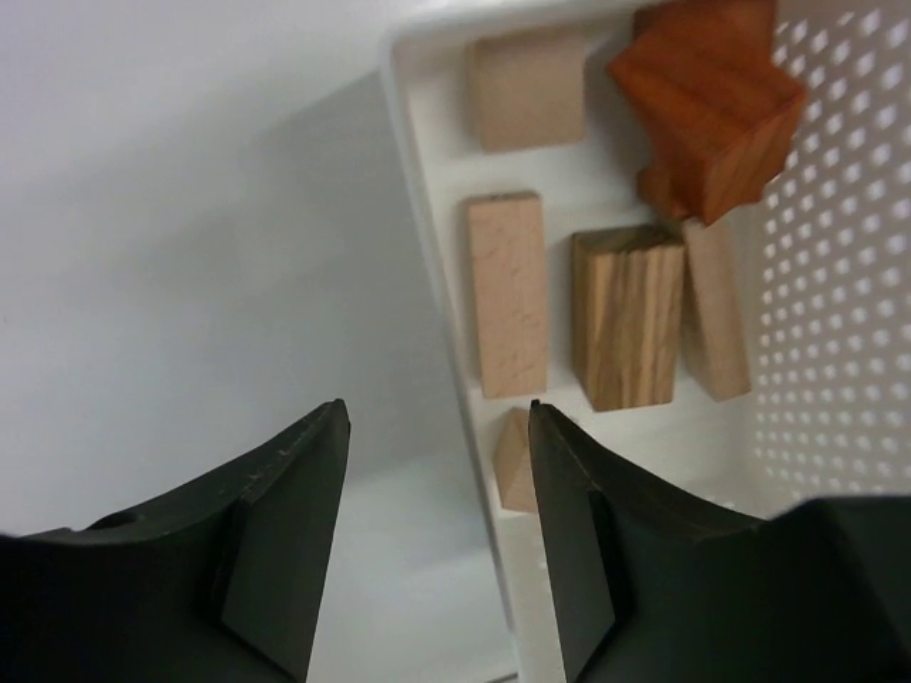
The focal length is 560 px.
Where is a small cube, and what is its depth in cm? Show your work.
Position in the image: (527, 91)
Edges: (524, 33), (533, 146)
Apparent size = √((533 − 524)² + (146 − 33)²) = 113 px
True size ≈ 3.0 cm
Distance from the camera = focal length × true size ÷ apparent size = 560 × 3.0 ÷ 113 = 14.9 cm
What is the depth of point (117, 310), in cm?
20.5
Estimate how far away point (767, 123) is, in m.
0.135
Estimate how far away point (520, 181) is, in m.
0.196
